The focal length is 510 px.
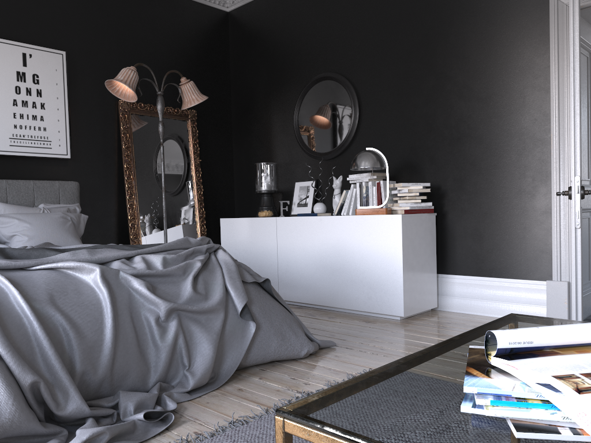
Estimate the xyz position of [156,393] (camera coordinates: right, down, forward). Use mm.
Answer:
(-660, 768, 2435)

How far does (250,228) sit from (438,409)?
462cm

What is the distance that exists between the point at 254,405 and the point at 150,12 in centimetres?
489

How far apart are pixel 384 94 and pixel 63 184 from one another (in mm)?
3232

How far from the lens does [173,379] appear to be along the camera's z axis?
268 centimetres

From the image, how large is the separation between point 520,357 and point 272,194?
5165 millimetres

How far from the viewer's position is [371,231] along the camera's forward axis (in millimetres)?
4366

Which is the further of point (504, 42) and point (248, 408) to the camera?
point (504, 42)

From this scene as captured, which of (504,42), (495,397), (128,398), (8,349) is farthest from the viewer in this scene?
(504,42)

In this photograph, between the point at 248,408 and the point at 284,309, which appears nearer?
the point at 248,408

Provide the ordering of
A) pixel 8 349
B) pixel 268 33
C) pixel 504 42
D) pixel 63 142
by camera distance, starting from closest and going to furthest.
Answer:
pixel 8 349
pixel 504 42
pixel 63 142
pixel 268 33

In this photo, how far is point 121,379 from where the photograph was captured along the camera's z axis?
97.3 inches

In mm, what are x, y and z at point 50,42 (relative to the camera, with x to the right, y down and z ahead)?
(-2393, -1845, 4998)

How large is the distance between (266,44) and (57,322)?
4660mm

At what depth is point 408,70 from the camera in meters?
4.79

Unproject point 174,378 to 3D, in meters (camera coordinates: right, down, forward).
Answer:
(-0.64, 0.77, 2.68)

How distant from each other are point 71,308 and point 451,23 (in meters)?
3.85

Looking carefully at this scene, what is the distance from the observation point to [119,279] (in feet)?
8.82

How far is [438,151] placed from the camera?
4.61 m

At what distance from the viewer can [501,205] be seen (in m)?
4.24

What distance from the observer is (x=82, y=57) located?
5.22m

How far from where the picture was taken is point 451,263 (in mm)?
4576

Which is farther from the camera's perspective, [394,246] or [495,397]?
[394,246]
